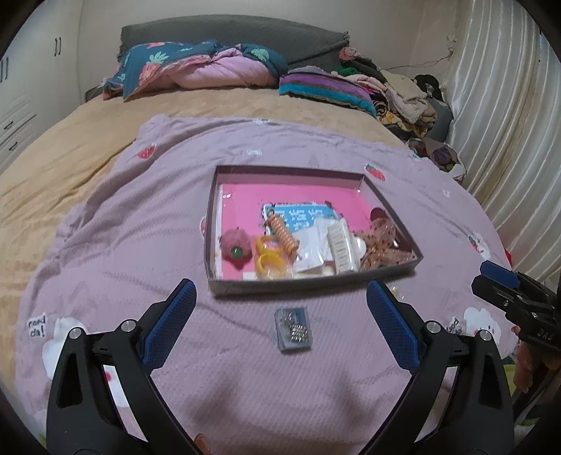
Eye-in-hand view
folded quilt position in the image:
196,70
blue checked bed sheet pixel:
Not visible.
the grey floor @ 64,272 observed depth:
No grey floor visible.
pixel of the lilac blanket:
139,228
